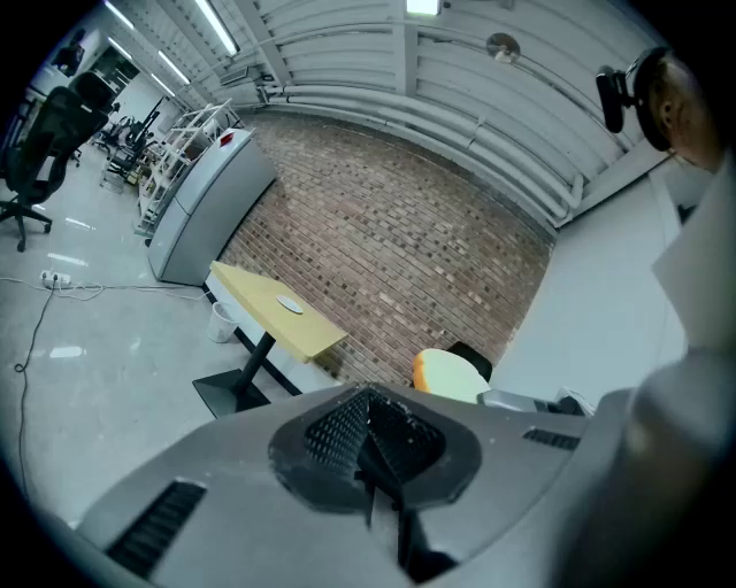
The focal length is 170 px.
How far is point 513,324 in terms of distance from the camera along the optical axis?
119.1 cm

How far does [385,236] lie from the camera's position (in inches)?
54.52

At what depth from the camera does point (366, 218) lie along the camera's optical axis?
1423 millimetres

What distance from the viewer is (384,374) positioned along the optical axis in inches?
50.37

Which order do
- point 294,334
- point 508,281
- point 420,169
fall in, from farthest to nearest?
point 420,169 > point 508,281 > point 294,334

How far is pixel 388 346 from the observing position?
1.30m

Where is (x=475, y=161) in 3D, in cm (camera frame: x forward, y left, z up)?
(121.5, -98.0, 122.9)

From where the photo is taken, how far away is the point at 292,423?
0.06 meters

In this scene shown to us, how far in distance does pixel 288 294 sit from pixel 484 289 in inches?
57.66

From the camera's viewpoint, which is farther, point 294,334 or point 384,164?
point 384,164

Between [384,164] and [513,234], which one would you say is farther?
[384,164]

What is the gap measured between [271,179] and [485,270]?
7.564 feet

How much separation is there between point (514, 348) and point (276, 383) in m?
2.00

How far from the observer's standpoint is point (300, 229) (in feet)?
4.91

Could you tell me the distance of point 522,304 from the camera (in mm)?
1195

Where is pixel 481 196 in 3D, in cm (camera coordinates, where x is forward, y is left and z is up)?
(133.0, -104.9, 91.5)

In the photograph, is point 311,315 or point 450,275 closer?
point 311,315

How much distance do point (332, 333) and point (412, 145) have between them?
2.00 meters

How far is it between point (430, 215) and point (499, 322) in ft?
3.48

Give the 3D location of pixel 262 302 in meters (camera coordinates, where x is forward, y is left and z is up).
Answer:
(0.676, 0.453, -0.034)

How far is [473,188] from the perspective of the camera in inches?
53.07

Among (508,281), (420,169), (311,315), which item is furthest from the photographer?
(420,169)

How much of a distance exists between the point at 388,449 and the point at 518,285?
1.70 m
